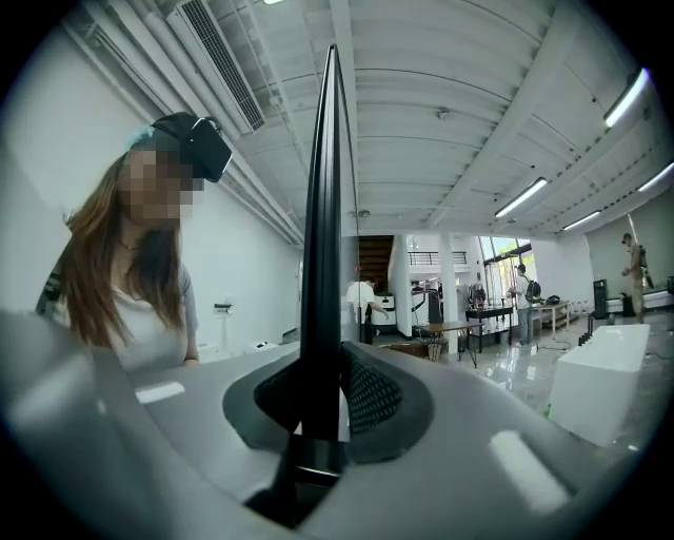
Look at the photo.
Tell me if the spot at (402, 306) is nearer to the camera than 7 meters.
Yes

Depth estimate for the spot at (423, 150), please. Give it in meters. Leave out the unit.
1.44

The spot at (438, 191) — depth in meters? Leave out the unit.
2.13

